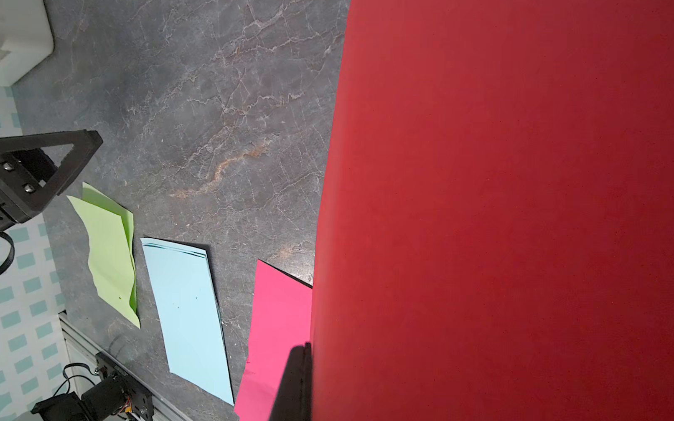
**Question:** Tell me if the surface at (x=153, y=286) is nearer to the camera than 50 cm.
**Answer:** yes

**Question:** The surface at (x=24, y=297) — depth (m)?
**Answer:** ~0.444 m

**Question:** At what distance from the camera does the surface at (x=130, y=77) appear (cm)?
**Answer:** ~22.2 cm

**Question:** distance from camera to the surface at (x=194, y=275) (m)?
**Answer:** ~0.258 m

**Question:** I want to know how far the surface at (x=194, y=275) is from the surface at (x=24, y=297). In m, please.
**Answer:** ~0.471 m

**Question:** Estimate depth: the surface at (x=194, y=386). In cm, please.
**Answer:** ~30.0 cm

